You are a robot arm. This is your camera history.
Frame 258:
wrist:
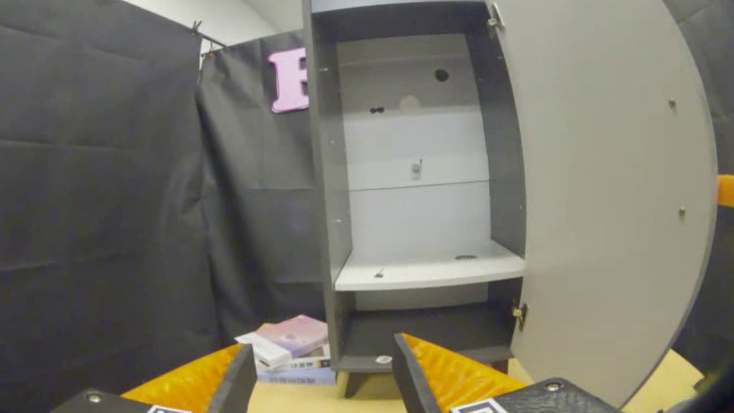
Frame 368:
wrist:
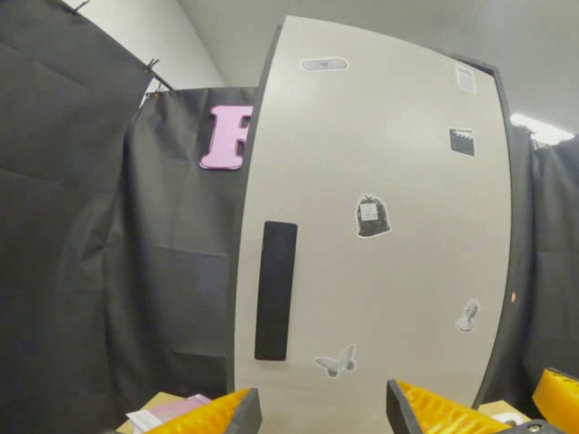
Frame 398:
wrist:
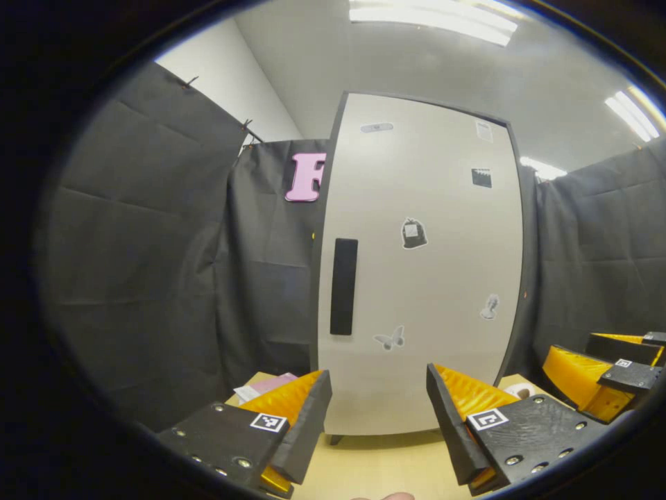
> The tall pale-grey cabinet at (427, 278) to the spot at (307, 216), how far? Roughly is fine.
Approx. 34 in
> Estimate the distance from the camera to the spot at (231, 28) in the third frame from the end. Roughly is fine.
Approx. 77 in
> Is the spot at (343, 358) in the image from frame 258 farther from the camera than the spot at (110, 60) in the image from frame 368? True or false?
False
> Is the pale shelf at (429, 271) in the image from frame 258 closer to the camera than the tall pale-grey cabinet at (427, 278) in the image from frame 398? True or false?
False
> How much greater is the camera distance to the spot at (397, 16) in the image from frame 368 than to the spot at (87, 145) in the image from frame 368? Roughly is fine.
Approx. 28 in
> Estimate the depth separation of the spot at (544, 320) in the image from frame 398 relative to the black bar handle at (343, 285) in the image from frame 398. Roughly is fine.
Approx. 13 in
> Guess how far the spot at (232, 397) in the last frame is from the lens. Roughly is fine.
Approx. 23 in
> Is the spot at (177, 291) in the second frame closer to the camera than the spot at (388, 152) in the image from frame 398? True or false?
False
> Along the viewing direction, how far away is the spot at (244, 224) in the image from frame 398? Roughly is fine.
Approx. 43 in
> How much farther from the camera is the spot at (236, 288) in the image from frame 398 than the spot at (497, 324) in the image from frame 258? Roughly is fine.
12 in
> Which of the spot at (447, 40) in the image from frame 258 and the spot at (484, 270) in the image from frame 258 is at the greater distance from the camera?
The spot at (447, 40) in the image from frame 258
